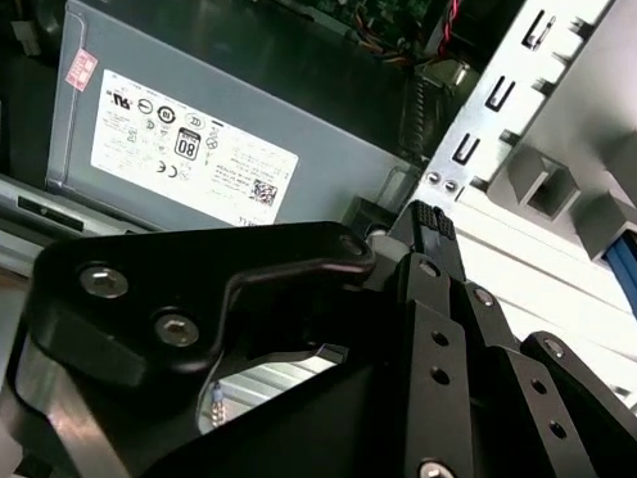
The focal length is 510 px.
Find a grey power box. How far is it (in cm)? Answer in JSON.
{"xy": [212, 109], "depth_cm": 19.3}
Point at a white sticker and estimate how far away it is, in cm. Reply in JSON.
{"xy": [156, 143], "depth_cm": 20.2}
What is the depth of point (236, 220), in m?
0.219
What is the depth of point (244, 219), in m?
0.218
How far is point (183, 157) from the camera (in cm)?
20.4
